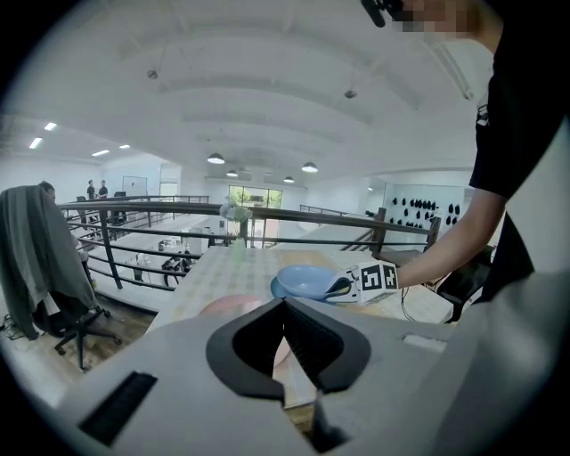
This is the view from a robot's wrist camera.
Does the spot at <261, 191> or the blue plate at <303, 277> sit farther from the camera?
The spot at <261, 191> lies farther out.
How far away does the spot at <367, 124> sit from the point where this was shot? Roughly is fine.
About 2.6 m from the camera.
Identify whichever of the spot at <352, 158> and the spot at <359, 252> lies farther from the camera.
I'd go with the spot at <352, 158>.
